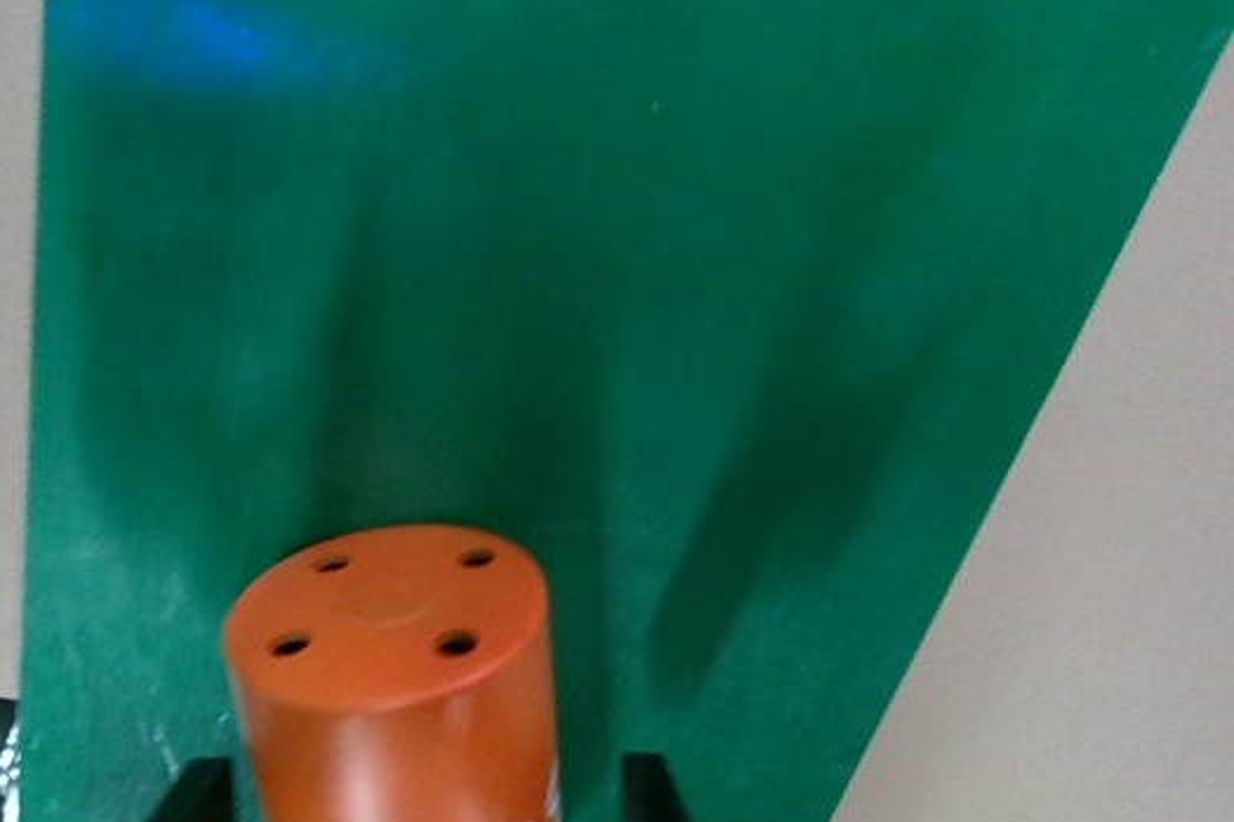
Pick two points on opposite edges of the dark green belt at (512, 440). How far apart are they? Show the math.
Physical size ≈ 14.9 cm
Edge pixels: (31, 440), (1020, 440)
Size in pixels = 1020 - 31 = 989 px
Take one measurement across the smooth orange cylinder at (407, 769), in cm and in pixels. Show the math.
Physical size ≈ 4.3 cm
Edge pixels: (256, 779), (557, 760)
Size in pixels = sqrt((557 - 256)^2 + (779 - 760)^2) = 302 px
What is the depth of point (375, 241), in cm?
12.4
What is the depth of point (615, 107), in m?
0.12
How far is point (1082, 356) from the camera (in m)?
0.21
